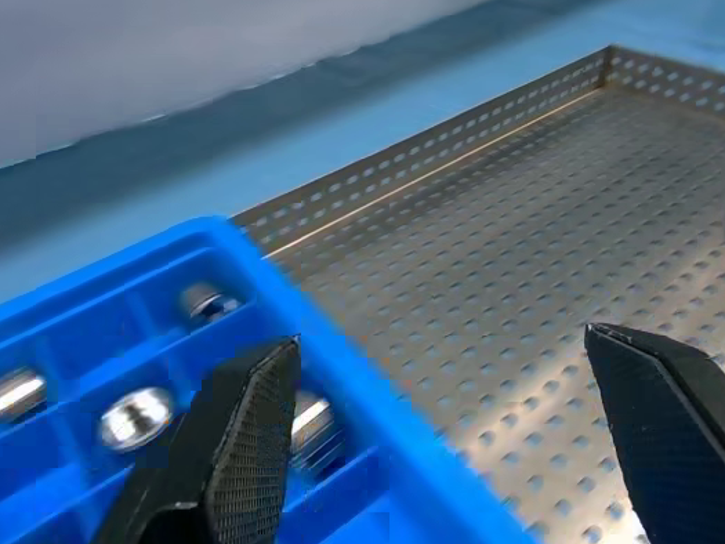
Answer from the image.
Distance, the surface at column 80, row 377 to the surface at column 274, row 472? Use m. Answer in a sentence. The straight-line distance between the surface at column 80, row 377 and the surface at column 274, row 472 is 0.251 m.
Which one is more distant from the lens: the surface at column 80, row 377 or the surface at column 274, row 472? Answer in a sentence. Comparing the surface at column 80, row 377 with the surface at column 274, row 472, the object at greater depth is the surface at column 80, row 377.
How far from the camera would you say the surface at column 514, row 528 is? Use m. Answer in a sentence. From the lens, the surface at column 514, row 528 is about 0.164 m away.
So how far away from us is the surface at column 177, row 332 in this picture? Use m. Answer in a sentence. Looking through the camera, the surface at column 177, row 332 is about 0.313 m away.
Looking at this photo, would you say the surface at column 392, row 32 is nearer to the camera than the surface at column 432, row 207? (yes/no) no
